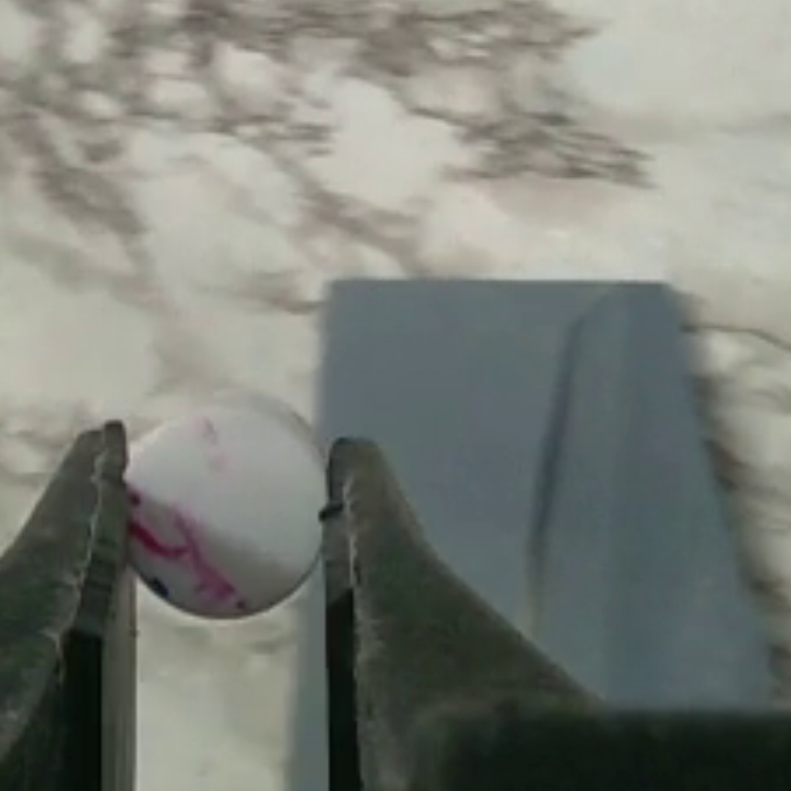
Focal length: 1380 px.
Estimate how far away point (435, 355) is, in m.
0.46
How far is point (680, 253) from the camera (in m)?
0.42
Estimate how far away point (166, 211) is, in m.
0.54
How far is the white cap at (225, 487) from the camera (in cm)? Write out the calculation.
Physical size ≈ 2.2 cm
Opposite edges: (218, 393), (236, 617)
Apparent size = sqrt((236 - 218)^2 + (617 - 393)^2) = 225 px
Distance from the camera = focal length * physical size / apparent size = 1380 * 2.2 / 225 = 13.5 cm
